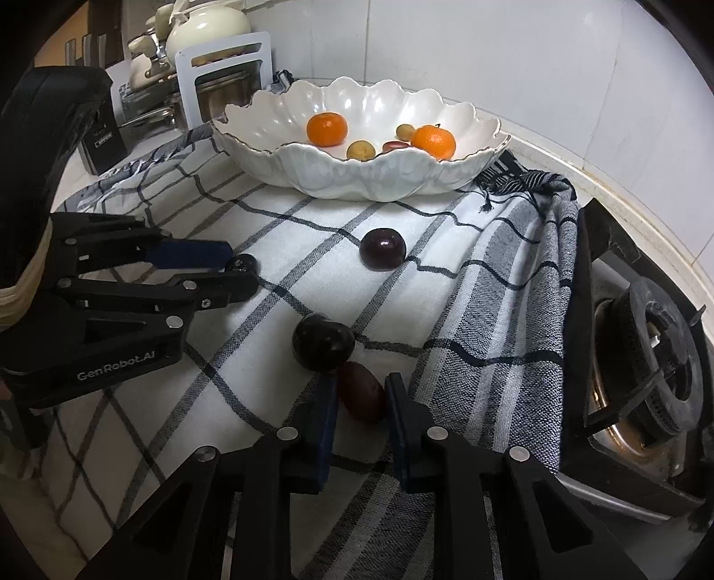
Please tell me the depth of point (386,89) as seen from the camera. Round it.
Answer:
Approximately 11 inches.
Please tell me the depth of point (336,205) as seen from the camera. Round it.
Answer:
Approximately 8 inches.
Please tell me the depth of point (353,511) as seen from the camera. Round it.
Answer:
Approximately 3 inches.
Please tell me the depth of point (587,387) as seen from the camera. Round it.
Answer:
Approximately 3 inches.
Please tell me the depth of point (302,260) as seen from the camera. Round it.
Answer:
Approximately 7 inches.
